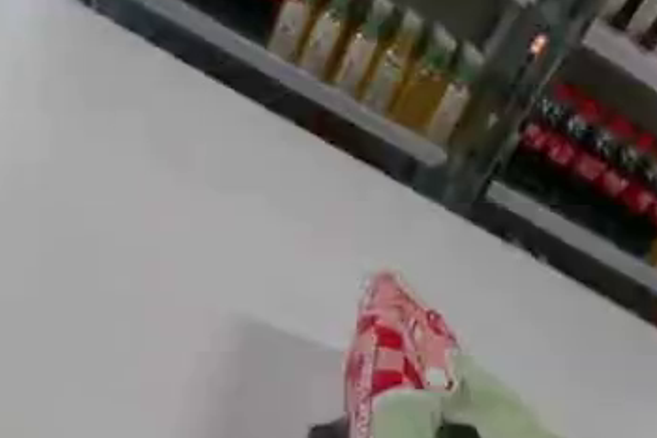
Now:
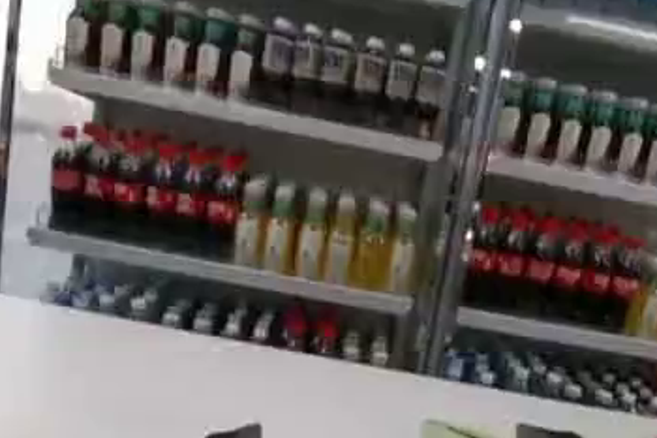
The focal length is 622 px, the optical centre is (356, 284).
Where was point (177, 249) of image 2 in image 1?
[209, 9]
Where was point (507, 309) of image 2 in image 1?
[538, 197]
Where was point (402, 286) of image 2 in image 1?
[442, 135]
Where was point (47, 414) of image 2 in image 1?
[52, 111]
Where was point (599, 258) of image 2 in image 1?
[652, 175]
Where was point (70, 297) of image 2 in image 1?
hidden
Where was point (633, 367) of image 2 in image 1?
[629, 296]
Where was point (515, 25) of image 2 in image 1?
out of view
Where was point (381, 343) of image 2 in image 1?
hidden
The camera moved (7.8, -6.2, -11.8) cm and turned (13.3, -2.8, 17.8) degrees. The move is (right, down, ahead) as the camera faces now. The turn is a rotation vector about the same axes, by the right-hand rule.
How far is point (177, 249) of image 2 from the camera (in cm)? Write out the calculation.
In image 1: (209, 9)
Lens distortion: small
Without the rotation = (209, 9) rotated by (-13.3, 2.8, -17.8) degrees = (199, 216)
Disparity in y = 216 - 249 = -33 px
Pixels from centre = 216 - 284 = -68 px
Depth = (focal length * move down - pixels from centre * move ahead) / disparity = (622 * (-6.2) - (-68) * (-11.8)) / (-33) = (-3856.4 - 802.4) / (-33) = -4658.8 / (-33) = 141.2 cm
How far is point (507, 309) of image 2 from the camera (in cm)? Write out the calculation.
In image 1: (538, 197)
Lens distortion: small
Without the rotation = (538, 197) rotated by (-13.3, 2.8, -17.8) degrees = (555, 283)
Disparity in x = 555 - 507 = 48 px
Pixels from centre = 555 - 356 = 199 px
Depth = (focal length * move right - pixels from centre * move ahead) / disparity = (622 * 7.8 - 199 * (-11.8)) / 48 = (4851.6 - (-2348.2)) / 48 = 7199.8 / 48 = 150.0 cm
